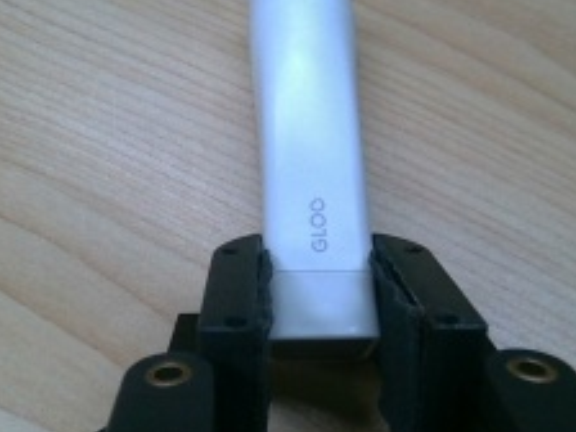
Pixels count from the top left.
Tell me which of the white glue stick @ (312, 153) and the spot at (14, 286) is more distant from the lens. spot at (14, 286)
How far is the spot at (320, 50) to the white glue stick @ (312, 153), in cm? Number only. 1.9
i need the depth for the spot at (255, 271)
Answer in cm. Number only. 7.9
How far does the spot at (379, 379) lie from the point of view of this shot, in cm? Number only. 10.8
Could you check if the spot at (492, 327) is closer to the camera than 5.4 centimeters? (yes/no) No
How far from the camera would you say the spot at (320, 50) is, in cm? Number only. 9.5
